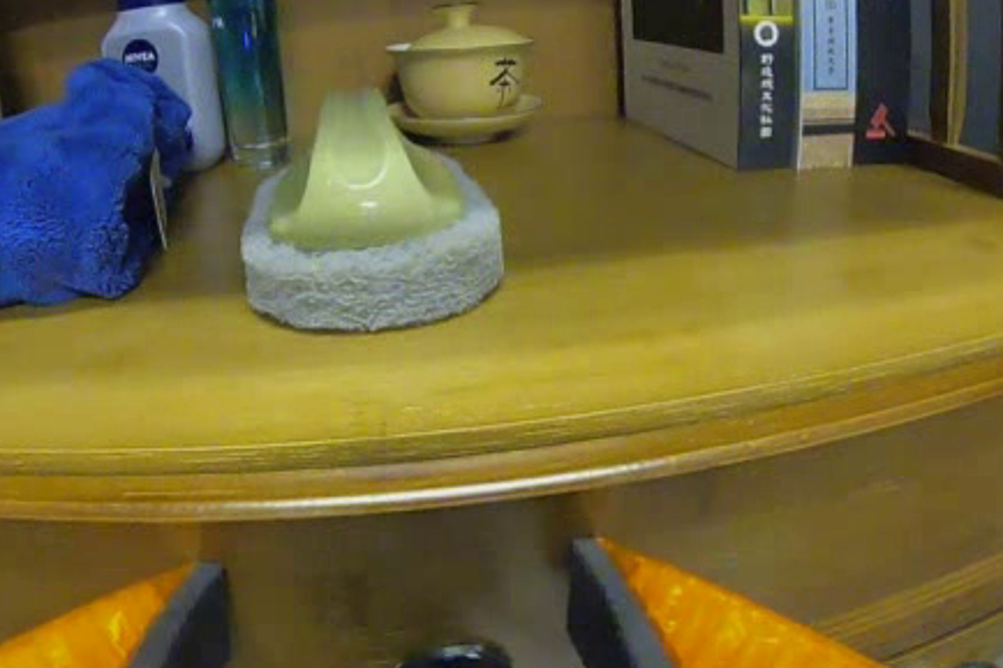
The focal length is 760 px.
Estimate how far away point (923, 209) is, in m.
0.257
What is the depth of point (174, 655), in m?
0.108
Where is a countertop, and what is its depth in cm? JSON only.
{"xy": [692, 317], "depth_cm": 19.1}
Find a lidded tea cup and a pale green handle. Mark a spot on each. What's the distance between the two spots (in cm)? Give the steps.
Lidded tea cup: pixel (463, 70), depth ≈ 39.7 cm
Pale green handle: pixel (370, 232), depth ≈ 19.8 cm
Offset in the image plane ≈ 12.0 cm
Depth offset = 39.7 − 19.8 = 19.9 cm
Straight-line distance = √(offset in the image plane² + depth offset²) = √(12.0² + 19.9²) = 23.2 cm
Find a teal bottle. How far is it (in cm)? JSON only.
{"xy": [246, 45], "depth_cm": 39.4}
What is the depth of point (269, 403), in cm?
16.9
